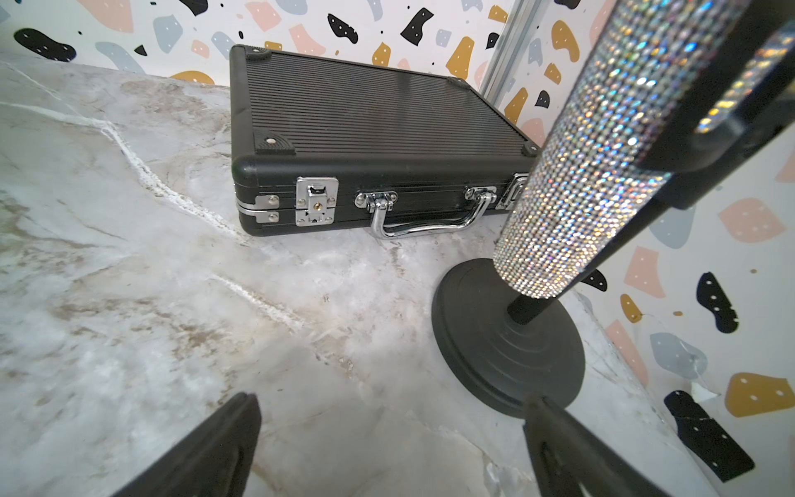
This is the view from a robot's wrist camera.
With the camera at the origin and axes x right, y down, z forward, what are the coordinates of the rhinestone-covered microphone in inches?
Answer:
2.6, -0.9, 3.8
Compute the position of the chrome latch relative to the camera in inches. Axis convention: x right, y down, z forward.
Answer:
-2.1, -1.2, 7.7
